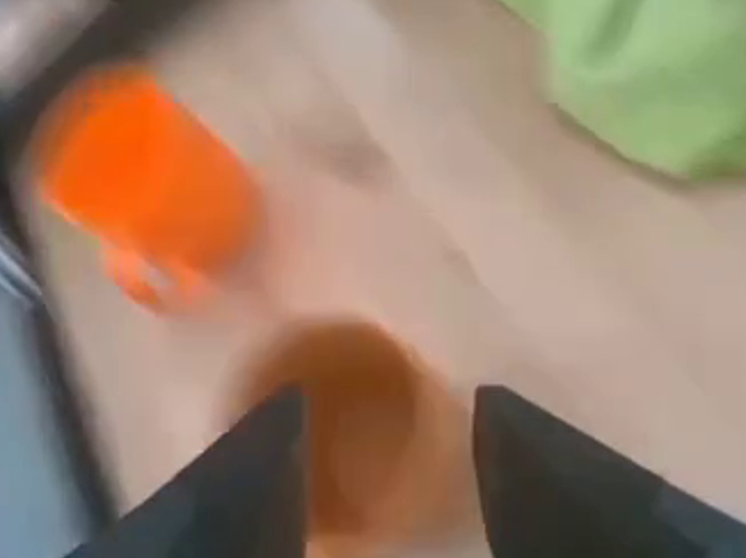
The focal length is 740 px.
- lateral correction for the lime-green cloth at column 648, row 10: 0.129 metres right
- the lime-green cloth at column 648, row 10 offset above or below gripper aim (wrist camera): 0.060 metres up
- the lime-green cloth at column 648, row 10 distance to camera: 0.339 metres
